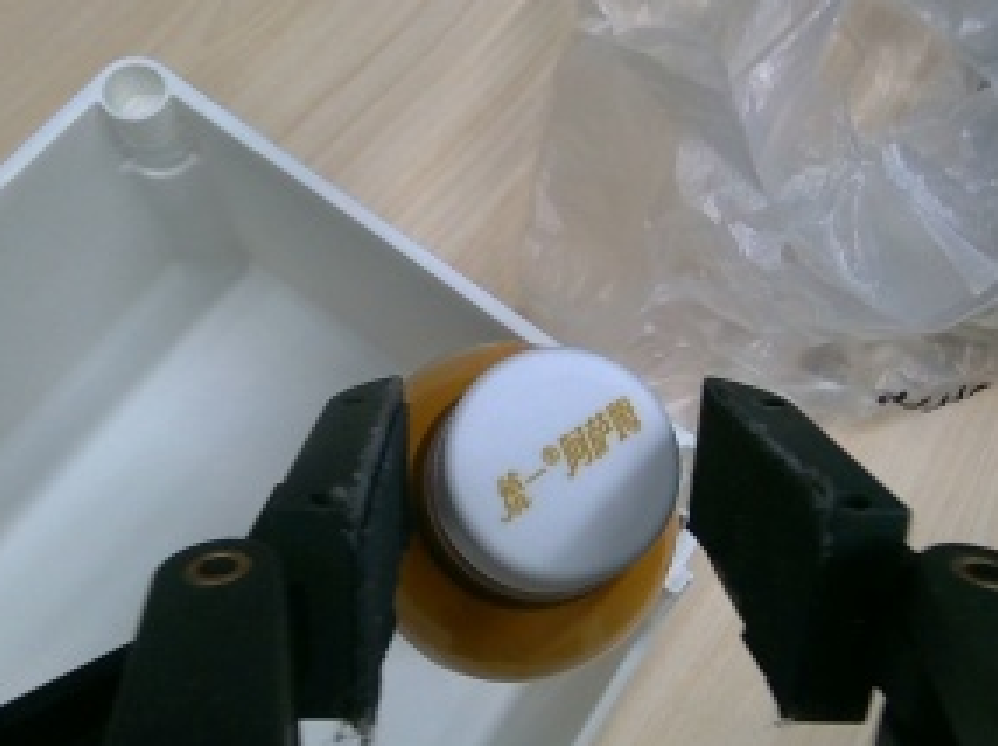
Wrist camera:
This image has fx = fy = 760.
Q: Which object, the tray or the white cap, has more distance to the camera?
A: the tray
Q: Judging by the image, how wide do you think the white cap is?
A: 30 millimetres
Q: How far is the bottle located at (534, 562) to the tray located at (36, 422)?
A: 220 millimetres
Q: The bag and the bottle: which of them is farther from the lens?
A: the bag
